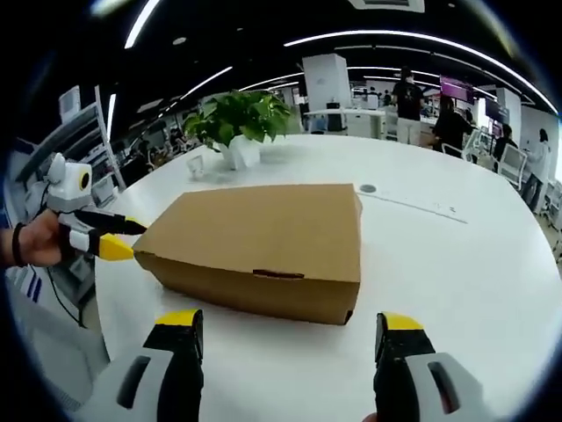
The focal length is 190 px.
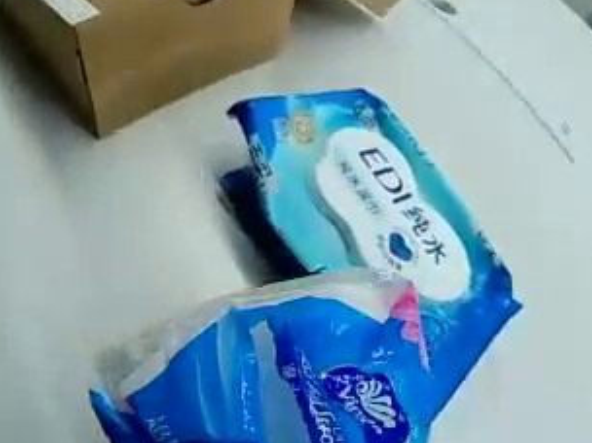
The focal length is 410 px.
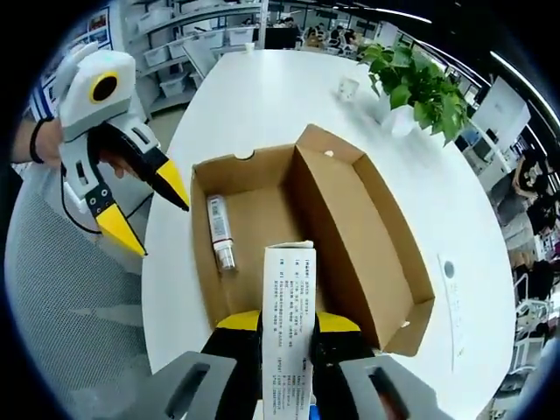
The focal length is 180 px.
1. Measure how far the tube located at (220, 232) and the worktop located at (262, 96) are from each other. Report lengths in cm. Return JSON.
{"answer_cm": 47.7}
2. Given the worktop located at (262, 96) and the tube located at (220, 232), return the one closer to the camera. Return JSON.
{"answer": "tube"}
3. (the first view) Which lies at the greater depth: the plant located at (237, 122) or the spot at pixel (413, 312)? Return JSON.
{"answer": "plant located at (237, 122)"}
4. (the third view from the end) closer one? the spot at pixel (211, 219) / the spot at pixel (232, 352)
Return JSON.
{"answer": "spot at pixel (232, 352)"}
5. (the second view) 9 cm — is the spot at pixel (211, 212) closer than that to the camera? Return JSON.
{"answer": false}
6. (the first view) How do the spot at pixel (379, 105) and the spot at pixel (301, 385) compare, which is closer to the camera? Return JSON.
{"answer": "spot at pixel (301, 385)"}
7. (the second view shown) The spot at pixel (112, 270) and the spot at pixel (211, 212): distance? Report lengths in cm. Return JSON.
{"answer_cm": 6.4}
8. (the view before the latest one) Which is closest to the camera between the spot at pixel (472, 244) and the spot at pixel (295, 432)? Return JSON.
{"answer": "spot at pixel (295, 432)"}
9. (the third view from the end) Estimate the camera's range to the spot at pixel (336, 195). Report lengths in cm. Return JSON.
{"answer_cm": 21.2}
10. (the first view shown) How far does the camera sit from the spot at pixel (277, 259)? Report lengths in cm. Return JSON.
{"answer_cm": 14.8}
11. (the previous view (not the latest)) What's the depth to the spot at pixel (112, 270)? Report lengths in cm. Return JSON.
{"answer_cm": 19.9}
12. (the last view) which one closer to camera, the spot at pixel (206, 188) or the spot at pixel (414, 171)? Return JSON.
{"answer": "spot at pixel (206, 188)"}
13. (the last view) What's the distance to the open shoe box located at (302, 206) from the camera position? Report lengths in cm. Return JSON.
{"answer_cm": 28.4}
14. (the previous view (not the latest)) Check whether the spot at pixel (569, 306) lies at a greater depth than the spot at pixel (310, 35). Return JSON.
{"answer": false}
